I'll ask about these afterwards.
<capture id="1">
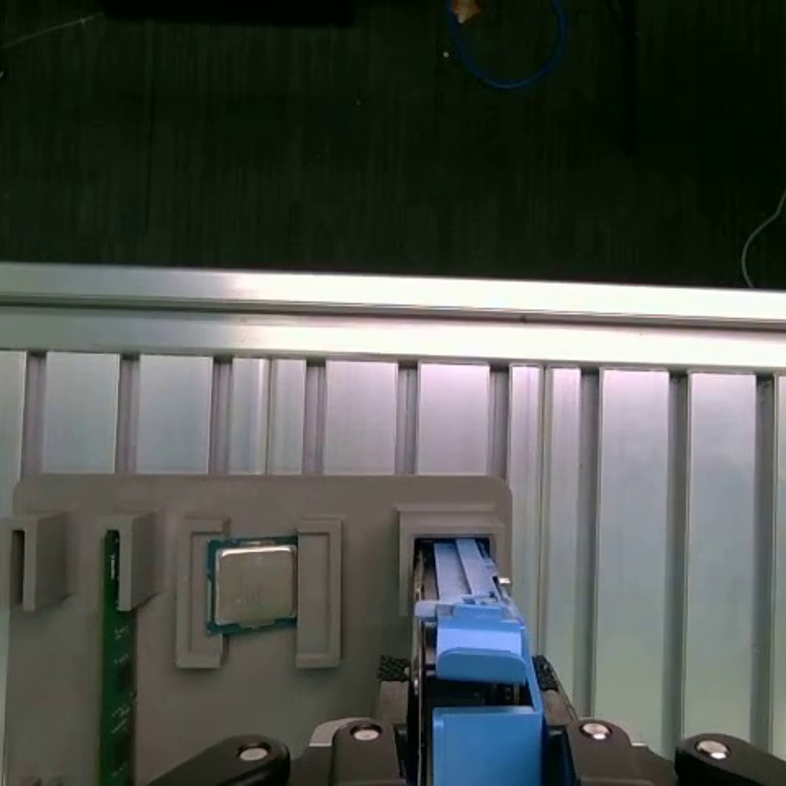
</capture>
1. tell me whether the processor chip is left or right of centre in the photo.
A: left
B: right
A
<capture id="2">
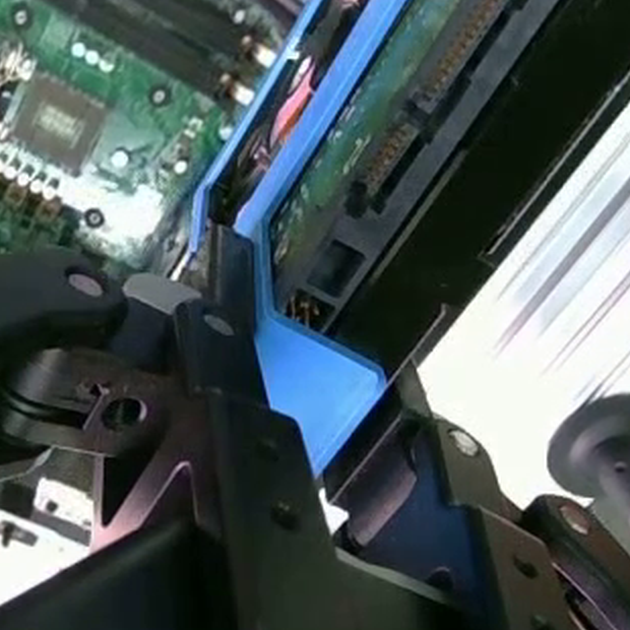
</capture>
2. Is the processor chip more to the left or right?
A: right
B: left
B
